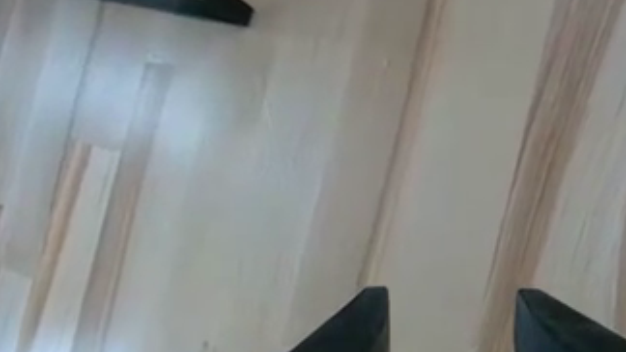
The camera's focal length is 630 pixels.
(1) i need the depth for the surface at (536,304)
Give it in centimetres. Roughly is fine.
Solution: 9 centimetres
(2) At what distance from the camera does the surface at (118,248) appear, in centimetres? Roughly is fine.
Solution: 36 centimetres
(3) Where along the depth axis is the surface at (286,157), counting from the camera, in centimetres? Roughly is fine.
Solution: 31 centimetres
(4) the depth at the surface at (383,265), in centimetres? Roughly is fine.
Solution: 27 centimetres
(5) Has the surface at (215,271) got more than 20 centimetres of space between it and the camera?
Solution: yes
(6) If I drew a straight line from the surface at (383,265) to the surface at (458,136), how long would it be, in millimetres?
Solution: 65 millimetres
